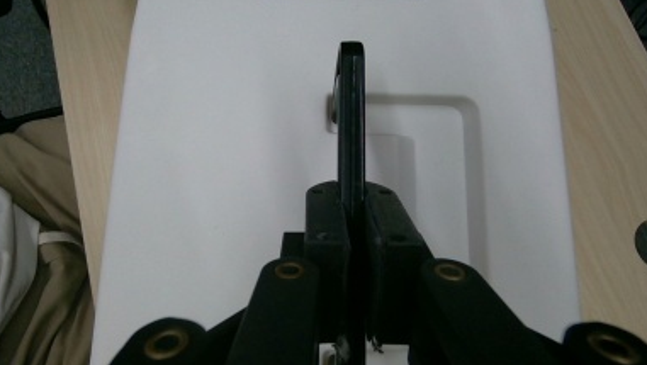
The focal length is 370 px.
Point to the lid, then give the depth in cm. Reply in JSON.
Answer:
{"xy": [223, 150], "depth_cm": 12.4}

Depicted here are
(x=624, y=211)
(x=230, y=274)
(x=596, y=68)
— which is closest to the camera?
(x=230, y=274)

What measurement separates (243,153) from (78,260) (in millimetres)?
383

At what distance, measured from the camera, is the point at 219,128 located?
12.6 cm

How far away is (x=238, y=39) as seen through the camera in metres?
0.135

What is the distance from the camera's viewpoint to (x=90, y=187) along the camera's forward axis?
1.100 feet

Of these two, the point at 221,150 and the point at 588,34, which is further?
the point at 588,34

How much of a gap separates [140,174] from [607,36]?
1.624 feet

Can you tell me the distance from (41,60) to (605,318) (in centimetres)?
137.5

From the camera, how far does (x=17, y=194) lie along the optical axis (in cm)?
39.8

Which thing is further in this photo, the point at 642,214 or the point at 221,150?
the point at 642,214

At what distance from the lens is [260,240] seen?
11.6cm

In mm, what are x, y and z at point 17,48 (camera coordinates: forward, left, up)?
(1043, 897, 394)

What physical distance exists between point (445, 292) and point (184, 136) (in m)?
0.099

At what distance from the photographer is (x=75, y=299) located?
1.288 feet

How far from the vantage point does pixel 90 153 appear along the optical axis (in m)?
0.342

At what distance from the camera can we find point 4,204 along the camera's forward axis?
37.5cm

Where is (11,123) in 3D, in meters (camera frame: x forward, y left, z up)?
(0.522, 0.459, 0.088)
